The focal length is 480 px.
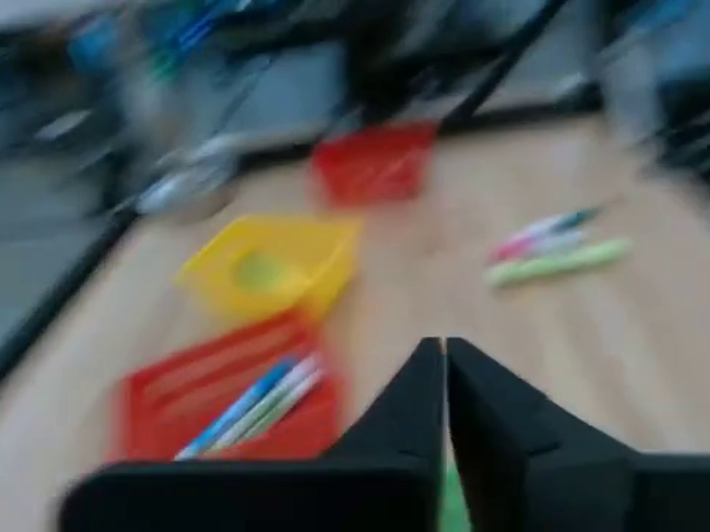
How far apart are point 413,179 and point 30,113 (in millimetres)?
4196

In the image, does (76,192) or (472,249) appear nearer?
(472,249)

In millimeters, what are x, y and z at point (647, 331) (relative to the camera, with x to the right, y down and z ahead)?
(241, 54, 375)

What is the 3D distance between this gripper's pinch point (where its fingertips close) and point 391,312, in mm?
356

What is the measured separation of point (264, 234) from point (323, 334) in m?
0.15

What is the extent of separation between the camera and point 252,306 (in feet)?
1.54

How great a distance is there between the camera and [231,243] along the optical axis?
54.6 cm

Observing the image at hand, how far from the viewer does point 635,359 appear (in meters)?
0.36

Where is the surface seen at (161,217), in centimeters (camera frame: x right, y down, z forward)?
(-27.9, -7.0, 71.9)

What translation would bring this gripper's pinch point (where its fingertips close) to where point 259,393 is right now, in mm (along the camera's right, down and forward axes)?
(-94, 82, 279)

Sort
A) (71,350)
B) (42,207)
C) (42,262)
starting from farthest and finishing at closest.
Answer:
(42,207) → (42,262) → (71,350)

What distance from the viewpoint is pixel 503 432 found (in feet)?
0.20

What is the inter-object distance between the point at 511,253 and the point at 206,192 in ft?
1.45

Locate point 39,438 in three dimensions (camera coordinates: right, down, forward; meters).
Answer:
(-0.270, 0.148, 0.428)

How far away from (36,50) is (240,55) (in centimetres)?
333.7

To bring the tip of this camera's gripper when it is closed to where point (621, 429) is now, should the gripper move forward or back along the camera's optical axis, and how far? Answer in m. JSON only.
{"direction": "forward", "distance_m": 0.207}

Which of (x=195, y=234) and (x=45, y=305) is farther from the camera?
(x=195, y=234)

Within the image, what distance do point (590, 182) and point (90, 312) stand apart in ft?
2.03

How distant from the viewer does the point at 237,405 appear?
377mm

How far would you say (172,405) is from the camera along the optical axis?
15.58 inches

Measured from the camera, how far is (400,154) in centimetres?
65.1

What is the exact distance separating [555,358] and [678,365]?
0.293ft

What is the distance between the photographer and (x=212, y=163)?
84.1 centimetres

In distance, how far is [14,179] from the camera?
3773 mm

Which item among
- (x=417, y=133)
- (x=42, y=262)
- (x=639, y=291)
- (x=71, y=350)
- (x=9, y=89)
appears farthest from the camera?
(x=9, y=89)

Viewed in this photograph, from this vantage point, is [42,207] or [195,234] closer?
[195,234]

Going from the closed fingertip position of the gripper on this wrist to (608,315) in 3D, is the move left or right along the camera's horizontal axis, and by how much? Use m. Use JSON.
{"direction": "right", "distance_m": 0.201}
